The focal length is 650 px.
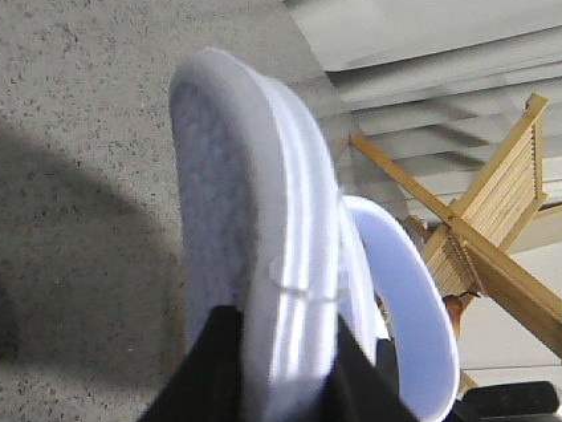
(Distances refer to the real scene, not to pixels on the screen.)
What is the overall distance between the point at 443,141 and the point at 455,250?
25.1 centimetres

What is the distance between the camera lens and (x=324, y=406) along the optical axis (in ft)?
0.307

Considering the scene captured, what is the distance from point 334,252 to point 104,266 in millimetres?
277

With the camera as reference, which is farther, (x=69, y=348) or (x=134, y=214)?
(x=134, y=214)

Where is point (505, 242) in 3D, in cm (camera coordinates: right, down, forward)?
(43.2, 5.9, 126.9)

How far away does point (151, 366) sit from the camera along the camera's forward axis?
15.41 inches

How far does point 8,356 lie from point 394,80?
768mm

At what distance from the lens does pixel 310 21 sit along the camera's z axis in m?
0.779

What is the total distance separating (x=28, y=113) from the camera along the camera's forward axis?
0.310 meters

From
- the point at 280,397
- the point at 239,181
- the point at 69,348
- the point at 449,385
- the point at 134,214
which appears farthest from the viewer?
the point at 134,214

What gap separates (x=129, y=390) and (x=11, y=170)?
14.3cm

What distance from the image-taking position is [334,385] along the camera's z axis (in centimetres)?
9.1

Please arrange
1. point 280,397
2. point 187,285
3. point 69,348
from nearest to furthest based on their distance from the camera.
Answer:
point 280,397
point 187,285
point 69,348

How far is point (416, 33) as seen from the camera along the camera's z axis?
81.2 centimetres

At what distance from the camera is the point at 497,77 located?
97.7 centimetres

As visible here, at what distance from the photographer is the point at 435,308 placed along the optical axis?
0.235m

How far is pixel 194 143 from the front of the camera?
0.136 m

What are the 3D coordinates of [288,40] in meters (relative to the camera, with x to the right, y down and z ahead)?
(0.008, -0.193, 0.730)

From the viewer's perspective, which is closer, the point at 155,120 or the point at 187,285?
the point at 187,285

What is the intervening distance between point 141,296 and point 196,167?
0.266m

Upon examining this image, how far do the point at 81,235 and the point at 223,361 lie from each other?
263 mm

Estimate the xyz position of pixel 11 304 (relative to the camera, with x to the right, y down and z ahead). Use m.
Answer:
(-0.117, 0.040, 0.288)

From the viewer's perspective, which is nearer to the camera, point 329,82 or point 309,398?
point 309,398
